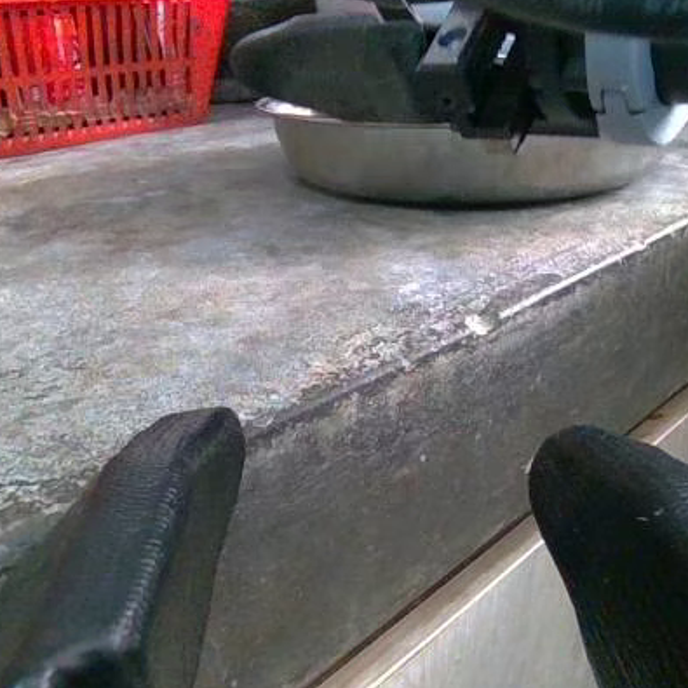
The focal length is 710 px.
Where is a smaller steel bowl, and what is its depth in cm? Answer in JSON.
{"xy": [411, 164], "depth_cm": 24.6}
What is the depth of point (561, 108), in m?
0.205
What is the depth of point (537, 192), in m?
0.252
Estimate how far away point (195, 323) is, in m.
0.178
